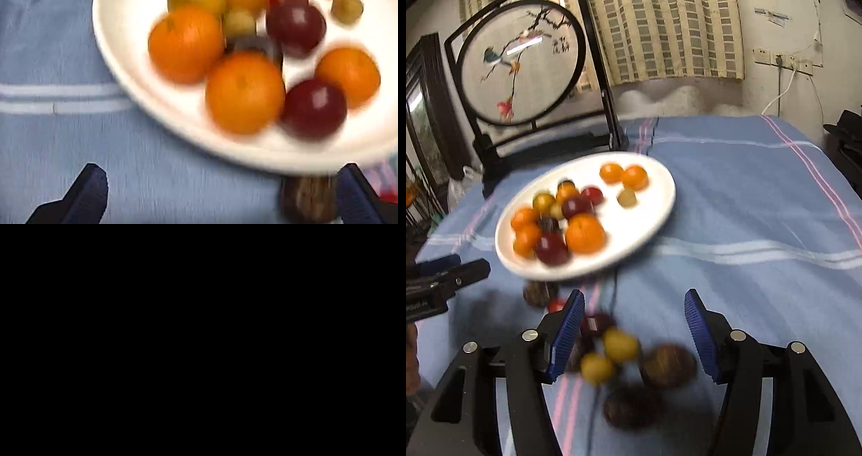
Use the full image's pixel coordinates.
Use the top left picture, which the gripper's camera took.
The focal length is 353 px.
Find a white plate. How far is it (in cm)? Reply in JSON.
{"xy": [133, 24], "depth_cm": 23.5}
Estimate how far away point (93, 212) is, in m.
0.099
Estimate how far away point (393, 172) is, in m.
0.201
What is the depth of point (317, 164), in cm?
15.8
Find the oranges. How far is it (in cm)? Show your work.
Pixel: (245, 92)
Opposite edges: (205, 94), (284, 94)
Apparent size = 284 - 205 = 79 px
True size ≈ 4.1 cm
Depth = focal length · true size / apparent size = 353 · 4.1 / 79 = 18.3 cm
